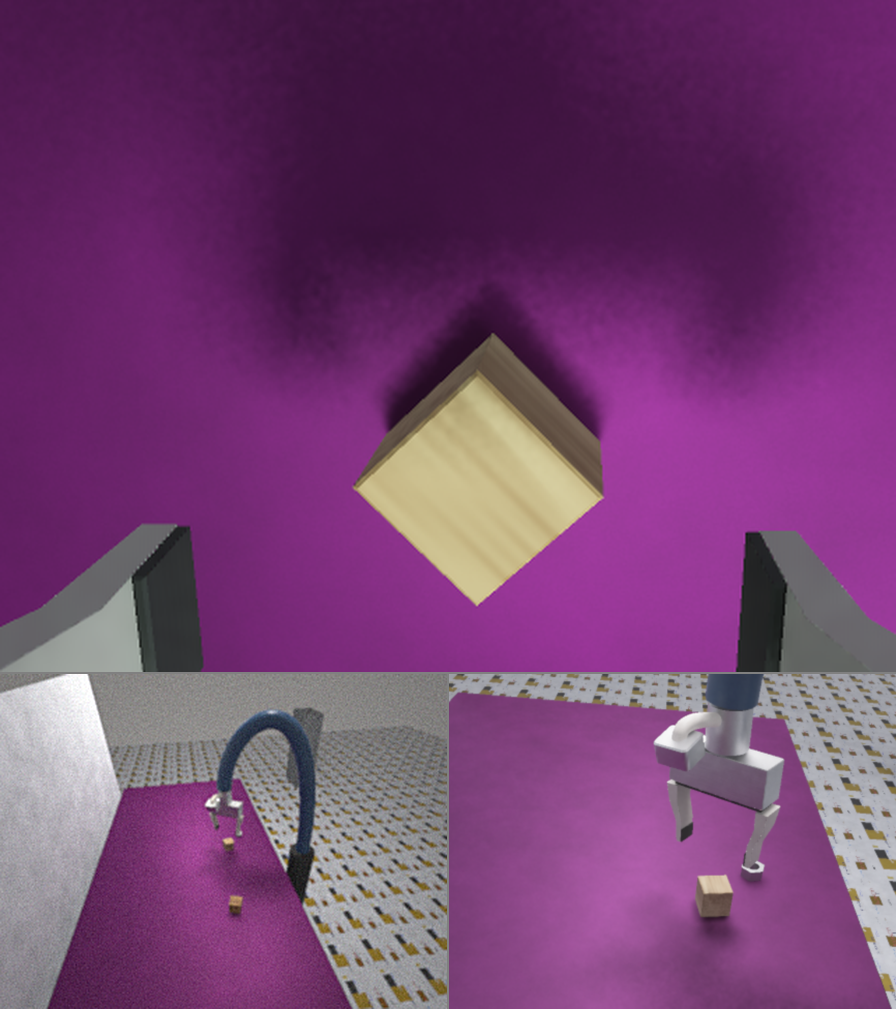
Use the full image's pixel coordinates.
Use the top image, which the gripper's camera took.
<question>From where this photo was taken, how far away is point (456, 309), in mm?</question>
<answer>205 millimeters or so.</answer>
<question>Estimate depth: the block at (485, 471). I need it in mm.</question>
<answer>Its depth is about 176 millimeters.</answer>
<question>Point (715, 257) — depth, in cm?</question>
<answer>I'd estimate 19.5 centimeters.</answer>
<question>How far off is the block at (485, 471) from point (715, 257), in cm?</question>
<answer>That's roughly 6.6 centimeters.</answer>
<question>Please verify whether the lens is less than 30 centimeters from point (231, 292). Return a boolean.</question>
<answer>True</answer>
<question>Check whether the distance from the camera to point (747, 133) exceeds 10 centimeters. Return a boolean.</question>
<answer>True</answer>
